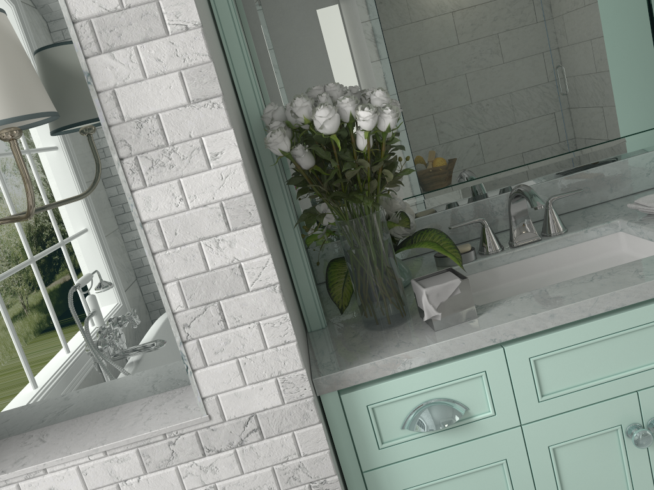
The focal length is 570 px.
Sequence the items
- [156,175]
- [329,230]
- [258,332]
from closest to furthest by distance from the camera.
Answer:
[156,175]
[258,332]
[329,230]

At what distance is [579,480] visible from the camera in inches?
56.1

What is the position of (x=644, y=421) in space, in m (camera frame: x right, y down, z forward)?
(0.79, 0.50, 1.40)

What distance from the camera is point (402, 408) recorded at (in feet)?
4.43

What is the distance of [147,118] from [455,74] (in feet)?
3.86

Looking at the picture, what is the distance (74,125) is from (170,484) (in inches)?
32.7

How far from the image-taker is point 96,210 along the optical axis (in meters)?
1.31

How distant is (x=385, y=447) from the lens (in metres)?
1.36

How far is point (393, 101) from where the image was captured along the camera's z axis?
1447 mm

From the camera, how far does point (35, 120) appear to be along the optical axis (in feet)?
3.76

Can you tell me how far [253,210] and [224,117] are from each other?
0.19m

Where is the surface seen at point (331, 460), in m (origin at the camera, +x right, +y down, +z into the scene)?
(0.01, 0.54, 1.27)

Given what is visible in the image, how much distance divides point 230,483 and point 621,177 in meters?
1.66

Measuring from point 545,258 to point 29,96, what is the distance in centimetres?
152

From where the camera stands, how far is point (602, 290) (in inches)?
53.2

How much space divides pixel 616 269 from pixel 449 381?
528mm

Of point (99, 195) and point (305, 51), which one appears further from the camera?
point (305, 51)

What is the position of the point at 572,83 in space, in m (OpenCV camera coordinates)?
(0.85, -0.48, 1.97)

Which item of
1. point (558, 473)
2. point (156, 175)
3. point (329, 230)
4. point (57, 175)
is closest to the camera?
point (156, 175)

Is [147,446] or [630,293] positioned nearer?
[147,446]

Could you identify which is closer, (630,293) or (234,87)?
(630,293)

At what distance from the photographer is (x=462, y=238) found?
202 cm

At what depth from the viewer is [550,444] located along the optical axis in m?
1.39
